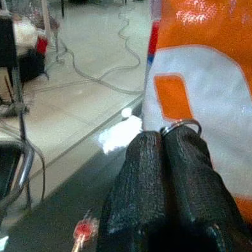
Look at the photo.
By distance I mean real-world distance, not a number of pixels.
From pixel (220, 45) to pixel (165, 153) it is 186 mm.
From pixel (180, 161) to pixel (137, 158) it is 12 mm.
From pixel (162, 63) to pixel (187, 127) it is 212 mm.
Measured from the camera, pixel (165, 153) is 80 mm away.
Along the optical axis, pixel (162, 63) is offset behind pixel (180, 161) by 218 mm.
